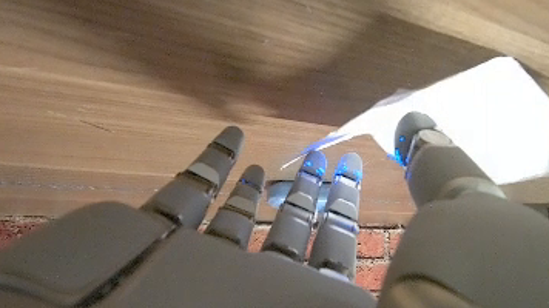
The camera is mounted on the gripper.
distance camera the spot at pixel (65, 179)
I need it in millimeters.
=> 365 millimeters
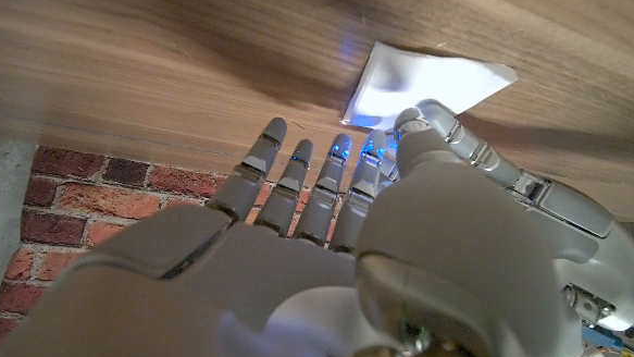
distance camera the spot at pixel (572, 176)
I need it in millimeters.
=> 283 millimeters
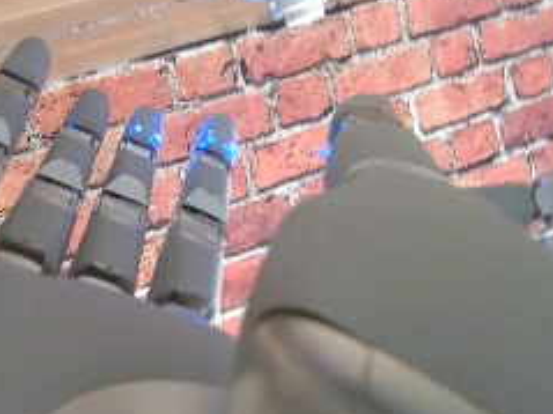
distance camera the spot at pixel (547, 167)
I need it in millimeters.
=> 1013 millimeters
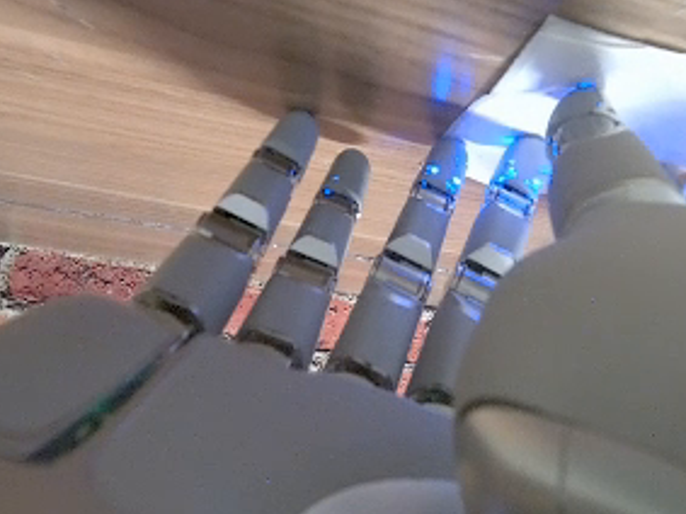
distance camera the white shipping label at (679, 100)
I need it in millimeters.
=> 127 millimeters
